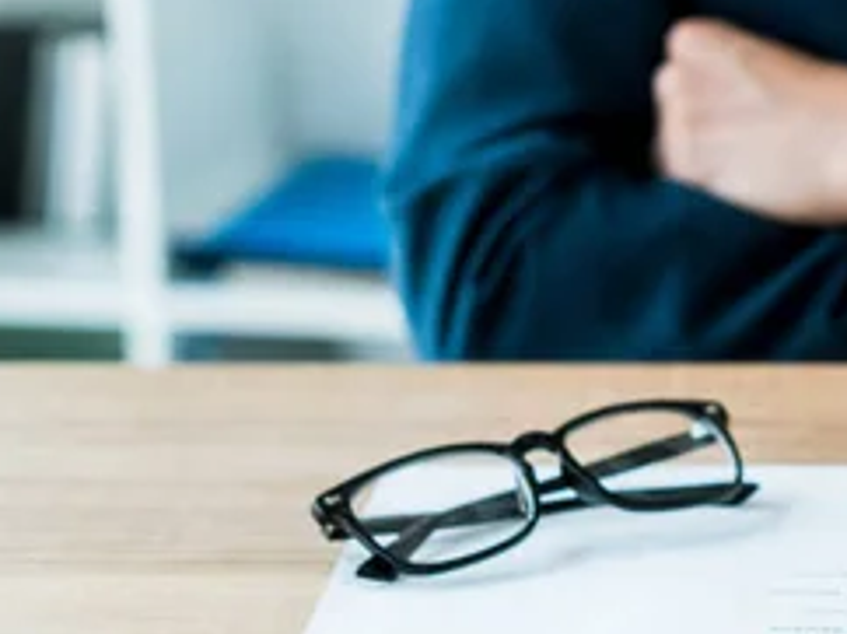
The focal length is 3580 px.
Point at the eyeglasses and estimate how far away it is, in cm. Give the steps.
Pixel: (533, 485)
Endpoints: (320, 530), (733, 443)
Size in pixels = sqrt((733 - 320)^2 + (530 - 443)^2) = 422 px
Real size: about 12.0 cm
Distance from the camera = focal length * real size / size in pixels = 3580 * 12.0 / 422 = 101.8 cm
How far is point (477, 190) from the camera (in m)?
1.24
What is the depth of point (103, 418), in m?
1.07
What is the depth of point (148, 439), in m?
1.05
